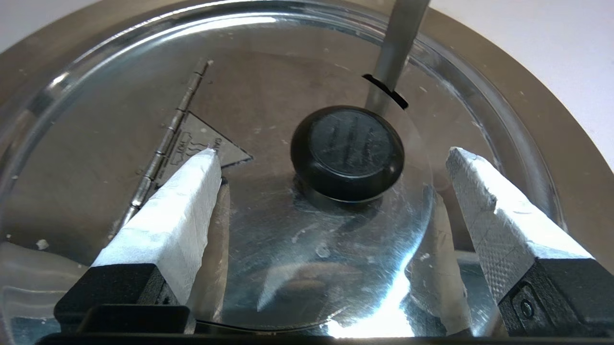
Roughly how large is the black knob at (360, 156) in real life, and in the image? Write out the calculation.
Actual size: about 4.3 cm
Edge pixels: (292, 141), (402, 166)
Size in the image = sqrt((402 - 292)^2 + (166 - 141)^2) = 113 px
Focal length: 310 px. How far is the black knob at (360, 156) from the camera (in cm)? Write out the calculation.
Depth = focal length * actual size / size in the image = 310 * 4.3 / 113 = 11.8 cm
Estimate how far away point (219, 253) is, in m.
0.118
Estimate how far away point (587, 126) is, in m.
0.161
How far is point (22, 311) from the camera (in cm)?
10.1
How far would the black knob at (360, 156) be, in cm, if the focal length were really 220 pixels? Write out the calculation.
Depth = focal length * actual size / size in the image = 220 * 4.3 / 113 = 8.4 cm
